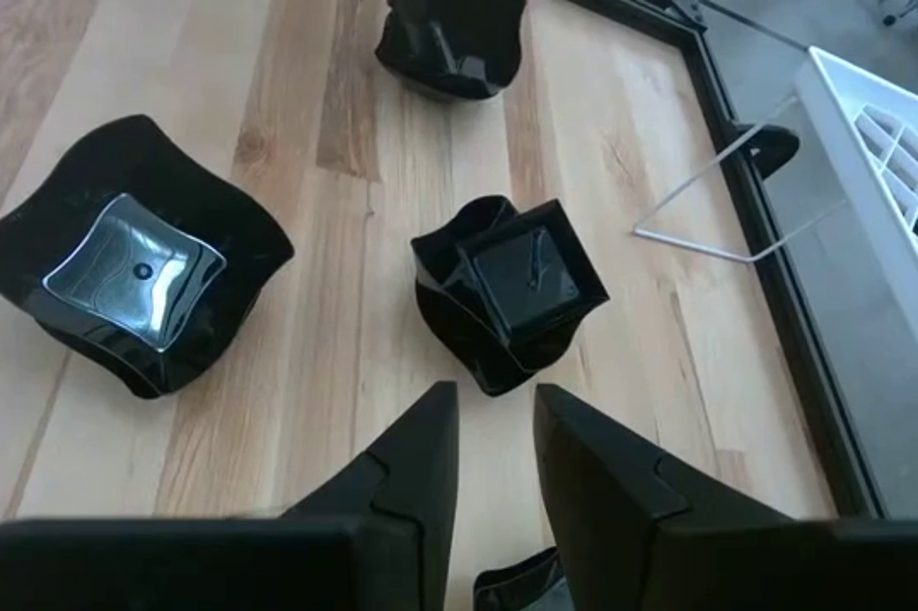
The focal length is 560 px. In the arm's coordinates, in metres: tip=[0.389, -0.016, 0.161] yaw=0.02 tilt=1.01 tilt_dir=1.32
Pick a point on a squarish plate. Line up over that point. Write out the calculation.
Squarish plate: pixel (512, 304)
Going straight down, the gripper lands at: (320, 551)
Error right in the image ≈ 0.079 m
Error up in the image ≈ 0.122 m
Image right, in the arm's axes = (cos(yaw), sin(yaw)) = (cos(0.02), sin(0.02)) = (1.000, 0.020)
Image up, in the arm's axes = (-sin(yaw), cos(yaw)) = (-0.020, 1.000)
Move = error right × image right + error up × image up = 0.079 × (1.000, 0.020) + 0.122 × (-0.020, 1.000) = (0.077, 0.124) m
Target = tip + move = (0.389, -0.016) + (0.077, 0.124) = (0.466, 0.108) m
Distance to move = √(0.077² + 0.124²) = 0.146 m
Lined up before the move (within 0.02 m)? 0.146 ≥ 0.02, so no
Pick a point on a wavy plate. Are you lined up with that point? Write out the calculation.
Wavy plate: pixel (128, 290)
Going straight down, the gripper lands at: (320, 551)
Error right in the image ≈ -0.098 m
Error up in the image ≈ 0.091 m
Image right, in the arm's axes = (cos(yaw), sin(yaw)) = (cos(0.02), sin(0.02)) = (1.000, 0.020)
Image up, in the arm's axes = (-sin(yaw), cos(yaw)) = (-0.020, 1.000)
Move = error right × image right + error up × image up = -0.098 × (1.000, 0.020) + 0.091 × (-0.020, 1.000) = (-0.100, 0.089) m
Target = tip + move = (0.389, -0.016) + (-0.100, 0.089) = (0.289, 0.073) m
Distance to move = √((-0.100)² + 0.089²) = 0.134 m
Lined up (within 0.02 m)? 0.134 ≥ 0.02, so no
